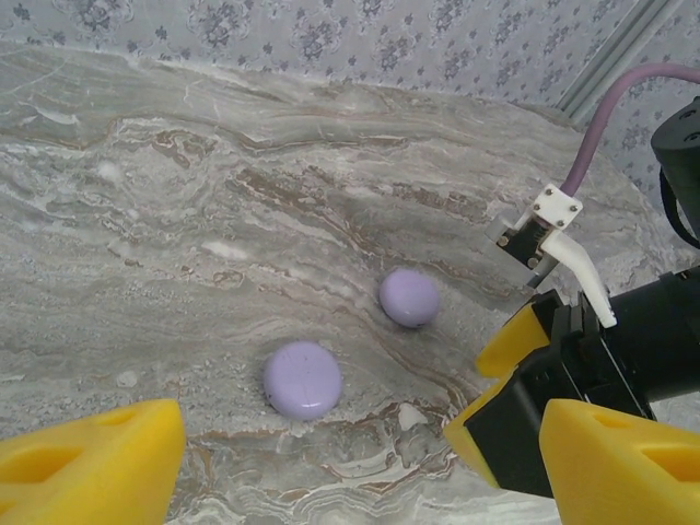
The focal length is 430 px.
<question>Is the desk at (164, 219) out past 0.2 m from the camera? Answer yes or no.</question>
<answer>Yes</answer>
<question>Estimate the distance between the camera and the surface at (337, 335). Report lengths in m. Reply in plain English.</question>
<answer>Close to 0.312 m.</answer>
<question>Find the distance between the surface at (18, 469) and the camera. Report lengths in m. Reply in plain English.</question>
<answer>Depth: 0.067 m.</answer>
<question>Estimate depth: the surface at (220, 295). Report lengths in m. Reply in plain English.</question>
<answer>I'd estimate 0.297 m.</answer>
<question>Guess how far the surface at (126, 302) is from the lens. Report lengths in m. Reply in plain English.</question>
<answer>Around 0.270 m.</answer>
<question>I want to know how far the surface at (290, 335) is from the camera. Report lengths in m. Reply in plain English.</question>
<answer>The depth is 0.298 m.</answer>
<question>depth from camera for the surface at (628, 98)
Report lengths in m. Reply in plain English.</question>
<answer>I'd estimate 0.734 m.</answer>
